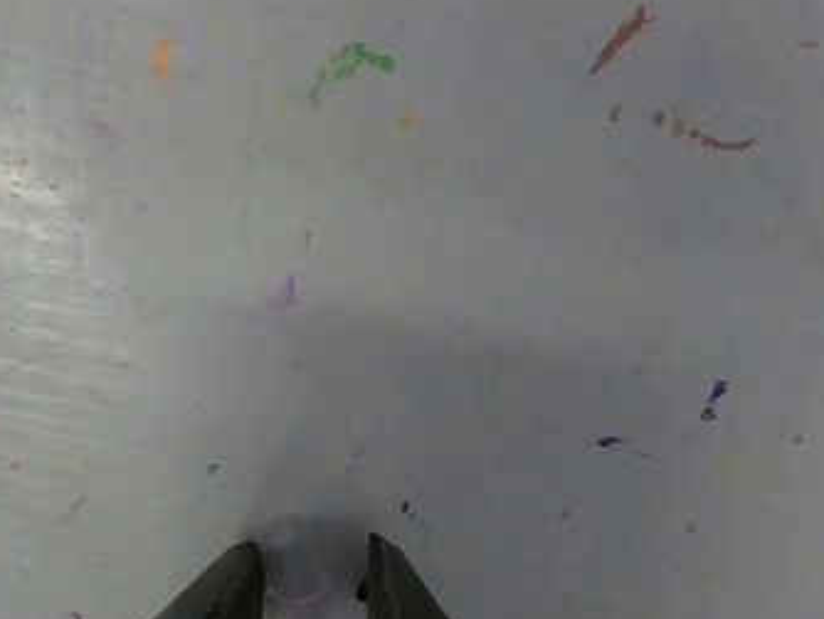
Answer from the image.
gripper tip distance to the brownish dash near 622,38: 0.085 metres.
